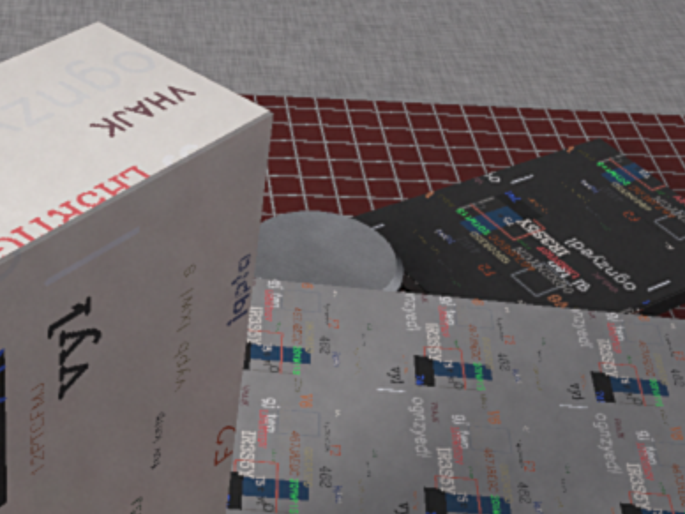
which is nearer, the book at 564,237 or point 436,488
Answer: point 436,488
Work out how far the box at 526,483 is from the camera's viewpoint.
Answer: approximately 58.7 centimeters
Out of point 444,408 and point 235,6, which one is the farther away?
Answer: point 235,6
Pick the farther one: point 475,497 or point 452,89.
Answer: point 452,89
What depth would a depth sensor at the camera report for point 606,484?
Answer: approximately 59.3 centimeters
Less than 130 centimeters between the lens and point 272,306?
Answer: yes
